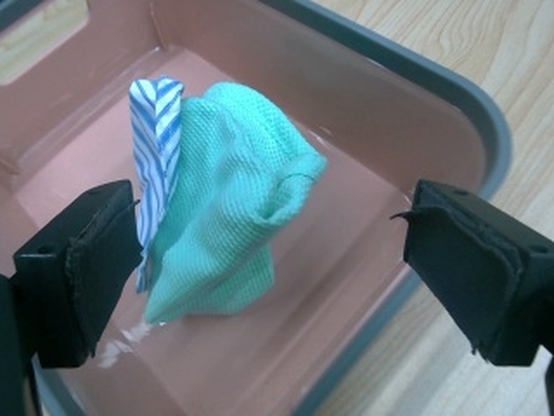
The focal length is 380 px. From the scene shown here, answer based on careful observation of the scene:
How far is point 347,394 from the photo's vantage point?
0.194 m

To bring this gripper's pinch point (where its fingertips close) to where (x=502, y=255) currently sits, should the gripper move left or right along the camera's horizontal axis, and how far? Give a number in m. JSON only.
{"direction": "right", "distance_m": 0.043}

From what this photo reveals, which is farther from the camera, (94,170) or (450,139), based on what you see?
(94,170)

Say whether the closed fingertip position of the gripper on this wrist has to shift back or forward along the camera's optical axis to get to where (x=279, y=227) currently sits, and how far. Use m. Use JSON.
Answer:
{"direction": "forward", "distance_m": 0.041}

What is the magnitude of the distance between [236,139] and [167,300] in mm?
84

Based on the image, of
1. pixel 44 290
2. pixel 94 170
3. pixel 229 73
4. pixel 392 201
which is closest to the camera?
pixel 44 290

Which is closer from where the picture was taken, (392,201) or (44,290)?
(44,290)

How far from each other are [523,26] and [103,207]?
12.55 inches

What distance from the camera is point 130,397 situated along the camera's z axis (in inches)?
7.24

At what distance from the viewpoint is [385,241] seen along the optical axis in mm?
222

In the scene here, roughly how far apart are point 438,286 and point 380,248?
0.127 m

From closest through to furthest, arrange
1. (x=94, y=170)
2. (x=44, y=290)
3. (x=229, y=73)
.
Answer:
(x=44, y=290), (x=94, y=170), (x=229, y=73)

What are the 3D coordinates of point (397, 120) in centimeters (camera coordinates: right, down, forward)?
(6.0, -4.4, 19.5)

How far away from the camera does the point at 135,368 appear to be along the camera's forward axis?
0.657 feet

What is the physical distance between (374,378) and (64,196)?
227 millimetres

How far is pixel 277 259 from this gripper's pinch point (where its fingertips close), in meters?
0.115

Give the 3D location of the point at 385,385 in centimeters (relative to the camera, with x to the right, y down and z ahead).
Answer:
(5.4, 9.0, 19.4)

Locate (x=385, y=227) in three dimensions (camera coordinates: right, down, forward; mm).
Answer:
(63, 12, 226)

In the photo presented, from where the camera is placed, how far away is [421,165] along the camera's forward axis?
0.674 ft

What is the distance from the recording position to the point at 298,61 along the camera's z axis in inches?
8.62

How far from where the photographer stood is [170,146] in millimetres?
179

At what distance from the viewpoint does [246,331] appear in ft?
0.682

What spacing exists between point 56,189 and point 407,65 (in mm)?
236

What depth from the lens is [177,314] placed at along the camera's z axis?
0.608ft

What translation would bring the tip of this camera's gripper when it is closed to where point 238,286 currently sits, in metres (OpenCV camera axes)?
(-0.019, 0.036, 0.068)

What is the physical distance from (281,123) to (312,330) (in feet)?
0.371

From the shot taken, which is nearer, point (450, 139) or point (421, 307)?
point (450, 139)
